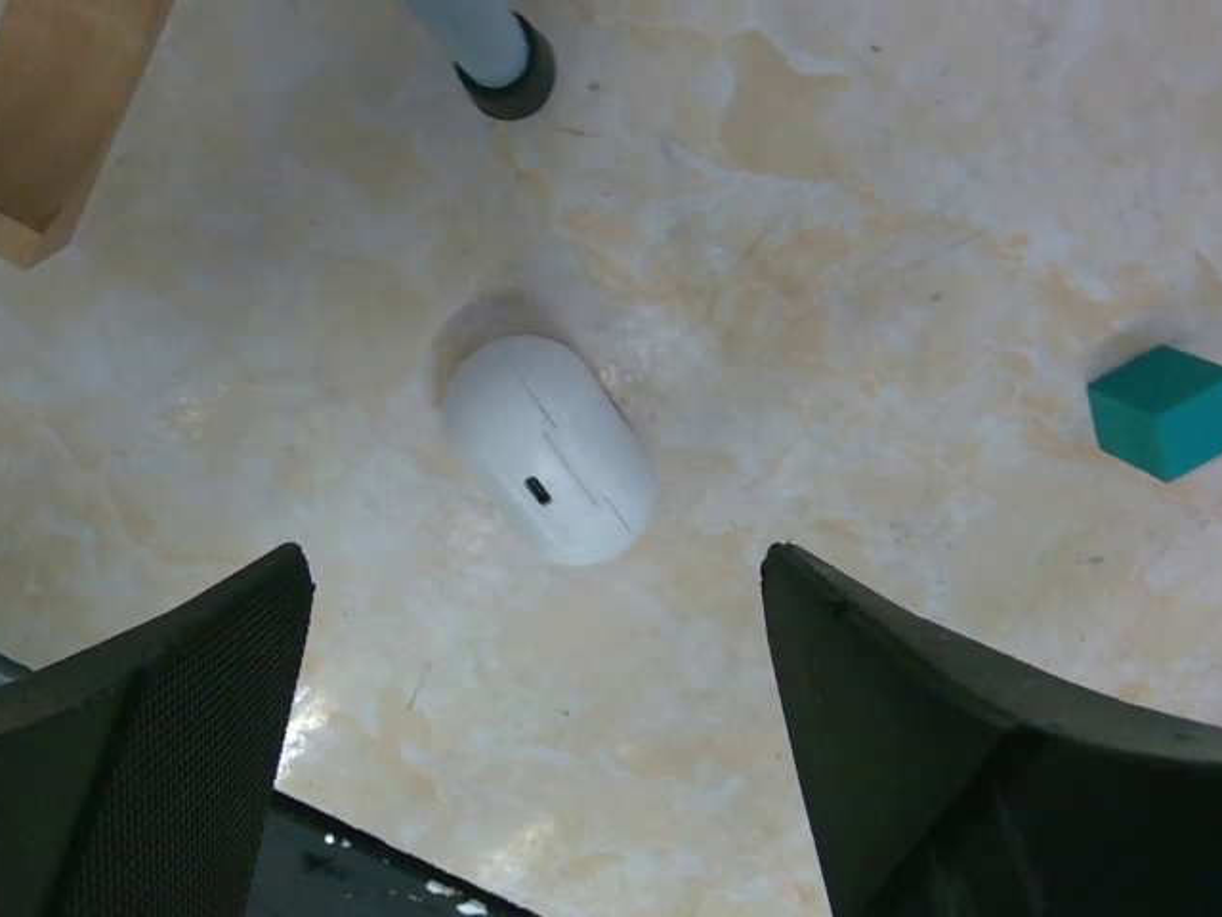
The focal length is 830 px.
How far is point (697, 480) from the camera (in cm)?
23.8
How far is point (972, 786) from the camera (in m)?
0.08
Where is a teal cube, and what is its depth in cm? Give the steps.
Position in the image: (1167, 402)
Edges: (1139, 355), (1198, 465)
Size in the image = √((1198 − 1139)² + (465 − 355)²) = 125 px
Physical size ≈ 3.5 cm
Depth = focal length × physical size ÷ size in the image = 830 × 3.5 ÷ 125 = 23.2 cm
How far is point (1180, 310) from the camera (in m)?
0.24
